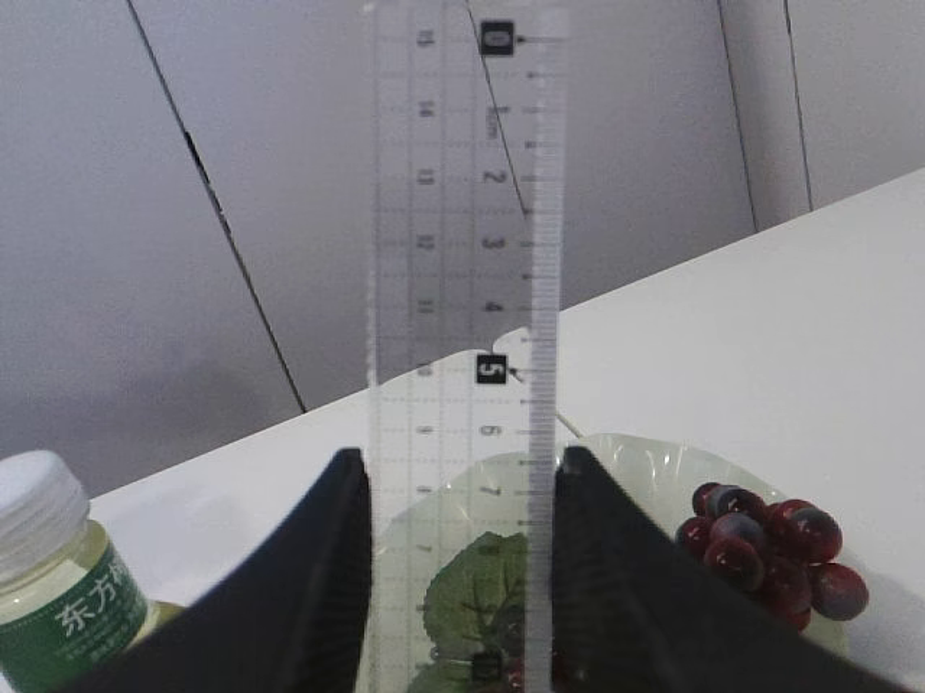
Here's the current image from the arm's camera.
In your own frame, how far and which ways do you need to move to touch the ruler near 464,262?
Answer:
Approximately 0.1 centimeters to the right, 3.3 centimeters up and 1.1 centimeters forward.
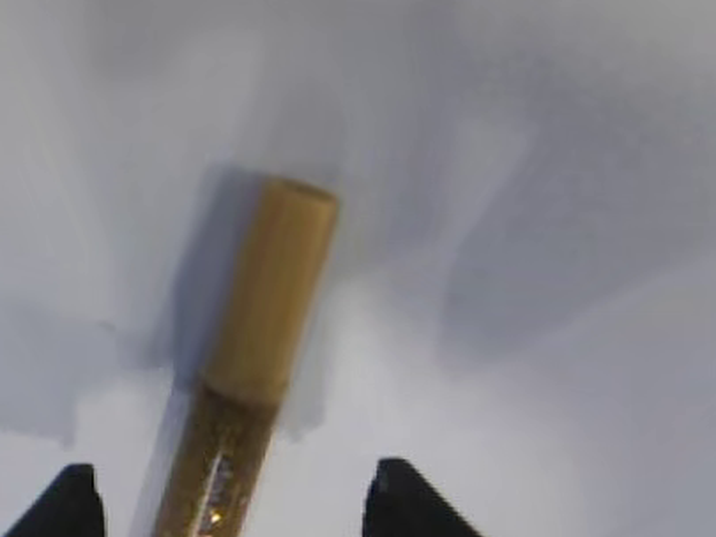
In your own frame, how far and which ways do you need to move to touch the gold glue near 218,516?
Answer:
Approximately 0.1 centimeters to the left, 1.7 centimeters down and 1.5 centimeters forward.
